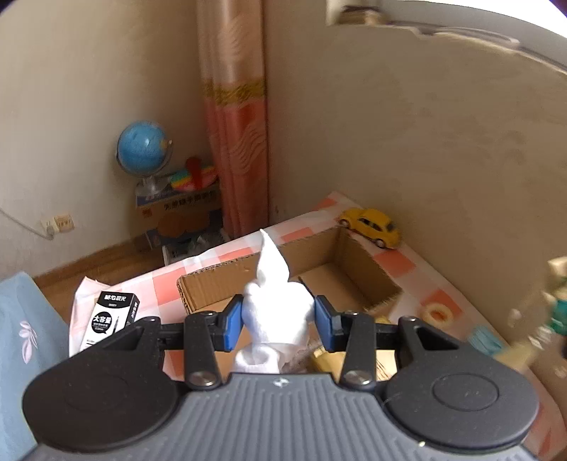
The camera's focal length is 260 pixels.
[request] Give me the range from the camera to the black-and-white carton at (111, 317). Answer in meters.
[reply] around 0.296 m
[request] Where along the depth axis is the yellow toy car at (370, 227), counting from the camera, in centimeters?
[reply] around 42.9 cm
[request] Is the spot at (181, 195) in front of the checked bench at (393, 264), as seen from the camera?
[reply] no
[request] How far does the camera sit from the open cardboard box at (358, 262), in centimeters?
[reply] around 34.2 cm
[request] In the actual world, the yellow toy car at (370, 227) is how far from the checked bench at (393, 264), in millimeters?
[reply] around 75 mm
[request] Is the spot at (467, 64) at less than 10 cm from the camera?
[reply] no
